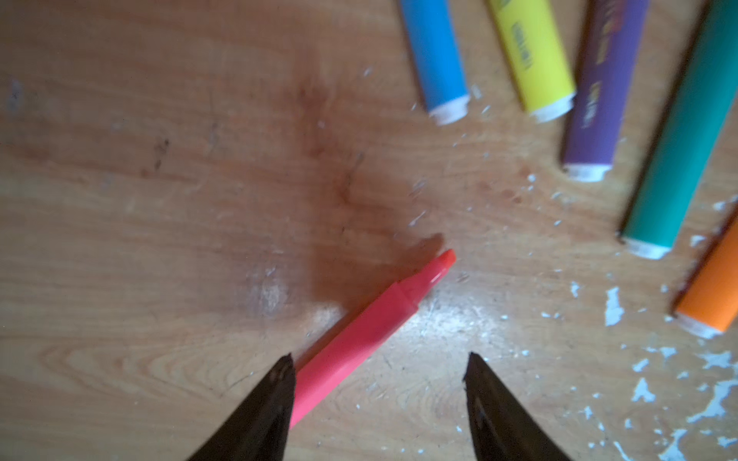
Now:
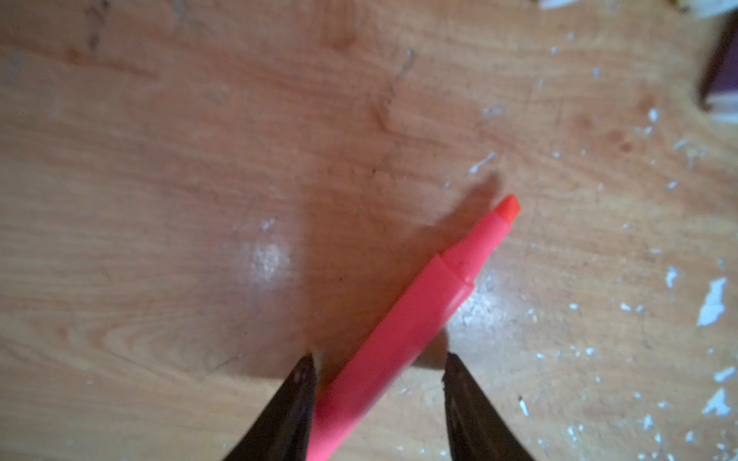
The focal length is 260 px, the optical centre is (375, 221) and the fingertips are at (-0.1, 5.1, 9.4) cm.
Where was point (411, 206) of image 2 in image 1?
[371, 251]
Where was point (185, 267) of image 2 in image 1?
[212, 307]
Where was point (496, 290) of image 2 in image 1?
[442, 308]
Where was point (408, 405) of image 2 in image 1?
[386, 408]
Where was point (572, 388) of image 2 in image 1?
[518, 385]
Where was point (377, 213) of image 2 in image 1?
[347, 258]
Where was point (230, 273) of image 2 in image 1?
[243, 309]
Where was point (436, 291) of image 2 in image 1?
[391, 311]
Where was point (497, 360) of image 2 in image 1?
[453, 365]
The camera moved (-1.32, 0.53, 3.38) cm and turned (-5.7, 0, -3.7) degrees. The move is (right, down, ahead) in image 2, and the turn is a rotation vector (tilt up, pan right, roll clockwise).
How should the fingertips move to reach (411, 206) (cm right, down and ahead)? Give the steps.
Same point in image 1: (371, 251)
Lens distortion: small
Without the rotation = (371, 251) rotated by (5.7, 0, 3.7) degrees = (370, 225)
Parallax in x = 370 - 411 = -41 px
Pixels from centre = 370 - 375 = -5 px
Depth = (focal length · move right - pixels from centre · move ahead) / parallax = (260 · (-1.32) - (-5) · 3.38) / (-41) = (-343.2 - (-16.9)) / (-41) = -326.3 / (-41) = 8.0 cm
Right of the camera = (x - centre x) · depth / focal length = (411 - 375) · 8.0 / 260 = 1.1 cm
Down from the camera = (y - centre y) · depth / focal length = (206 - 221) · 8.0 / 260 = -0.5 cm
From the fingertips = (right, down, depth) - fingertips = (1.1, -0.5, 8.0) - (-0.1, 5.1, 9.4) = (1.2, -5.6, -1.4) cm
If I closed now, would that point be between the fingertips? no
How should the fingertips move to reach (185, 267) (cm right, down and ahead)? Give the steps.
Same point in image 1: (212, 307)
Lens distortion: small
Without the rotation = (212, 307) rotated by (5.7, 0, 3.7) degrees = (212, 269)
Parallax in x = 212 - 185 = 27 px
Pixels from centre = 212 - 375 = -163 px
Depth = (focal length · move right - pixels from centre · move ahead) / parallax = (260 · (-1.32) - (-163) · 3.38) / 27 = (-343.2 - (-550.94)) / 27 = 207.74 / 27 = 7.7 cm
Right of the camera = (x - centre x) · depth / focal length = (185 - 375) · 7.7 / 260 = -5.6 cm
Down from the camera = (y - centre y) · depth / focal length = (267 - 221) · 7.7 / 260 = 1.4 cm
From the fingertips = (right, down, depth) - fingertips = (-5.6, 1.4, 7.7) - (-0.1, 5.1, 9.4) = (-5.5, -3.7, -1.7) cm
If I closed now, would that point be between the fingertips? no
